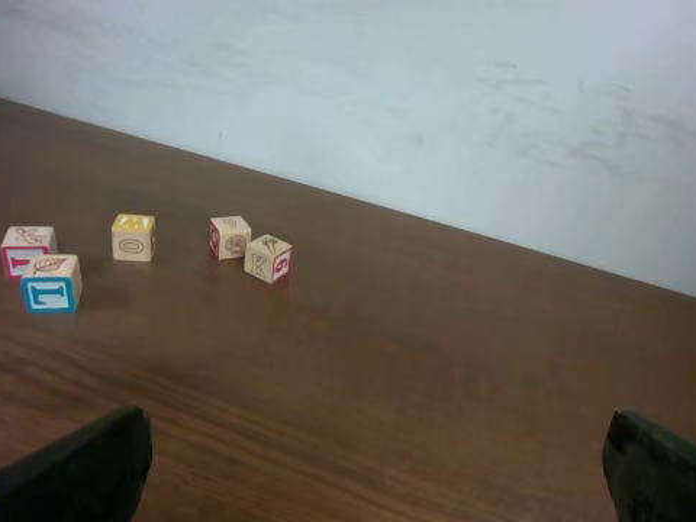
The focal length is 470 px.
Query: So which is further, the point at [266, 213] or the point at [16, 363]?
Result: the point at [266, 213]
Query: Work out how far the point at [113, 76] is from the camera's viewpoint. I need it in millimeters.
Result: I'd say 654 millimetres.
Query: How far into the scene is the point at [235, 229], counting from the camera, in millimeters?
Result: 448 millimetres.
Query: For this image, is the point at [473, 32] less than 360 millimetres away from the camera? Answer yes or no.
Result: No
